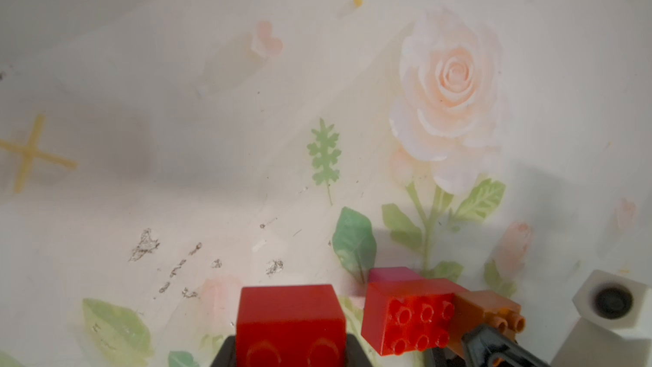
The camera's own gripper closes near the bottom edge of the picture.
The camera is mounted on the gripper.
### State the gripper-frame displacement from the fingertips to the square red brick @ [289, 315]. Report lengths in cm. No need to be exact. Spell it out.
Left zero centimetres, up two centimetres, back zero centimetres

